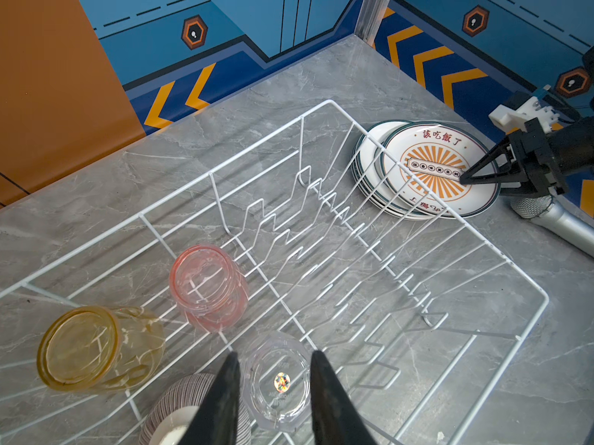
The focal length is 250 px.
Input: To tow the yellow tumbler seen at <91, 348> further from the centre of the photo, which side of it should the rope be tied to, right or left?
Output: Left
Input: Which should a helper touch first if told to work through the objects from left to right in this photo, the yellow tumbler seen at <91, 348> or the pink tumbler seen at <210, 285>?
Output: The yellow tumbler
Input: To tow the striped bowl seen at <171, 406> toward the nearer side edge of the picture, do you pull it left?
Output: Yes
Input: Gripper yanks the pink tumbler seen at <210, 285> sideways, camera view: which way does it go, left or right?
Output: Right
